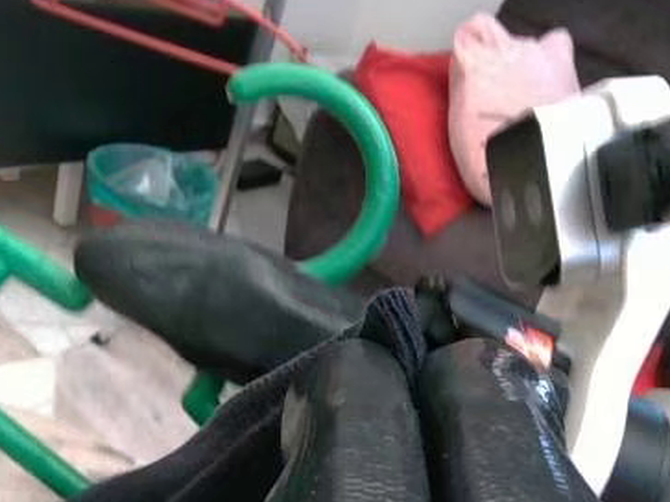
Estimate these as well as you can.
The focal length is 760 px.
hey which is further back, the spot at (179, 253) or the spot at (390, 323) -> spot at (179, 253)
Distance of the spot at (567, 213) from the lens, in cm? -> 17.7
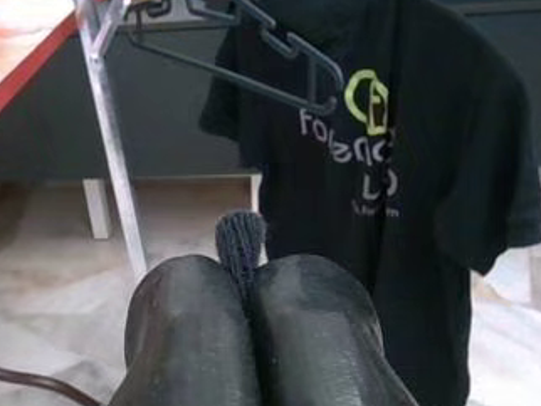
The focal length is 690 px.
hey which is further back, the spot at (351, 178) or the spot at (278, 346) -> spot at (351, 178)
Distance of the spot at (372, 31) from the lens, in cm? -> 67.7
